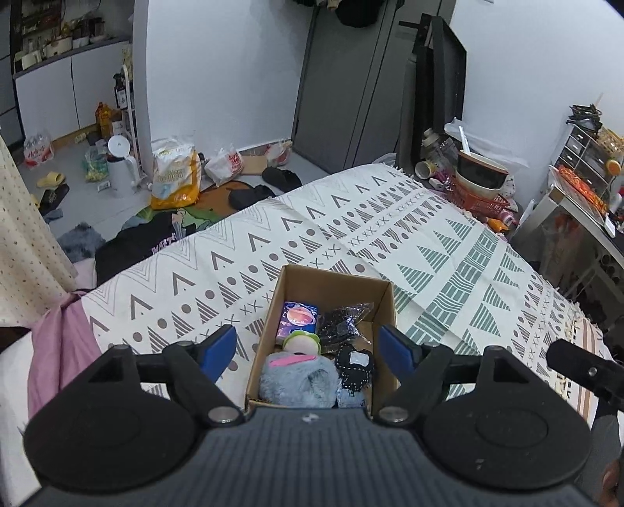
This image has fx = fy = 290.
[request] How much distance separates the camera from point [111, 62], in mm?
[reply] It's 1352 mm away.
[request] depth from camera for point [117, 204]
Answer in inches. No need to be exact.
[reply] Somewhere near 45 in.
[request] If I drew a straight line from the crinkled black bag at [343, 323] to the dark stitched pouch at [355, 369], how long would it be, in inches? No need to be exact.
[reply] 3 in
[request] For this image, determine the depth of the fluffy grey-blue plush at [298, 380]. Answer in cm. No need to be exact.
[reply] 28 cm, roughly.
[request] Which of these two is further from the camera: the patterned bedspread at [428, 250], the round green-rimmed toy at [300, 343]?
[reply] I'd go with the patterned bedspread.
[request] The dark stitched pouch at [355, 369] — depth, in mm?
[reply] Depth: 324 mm.
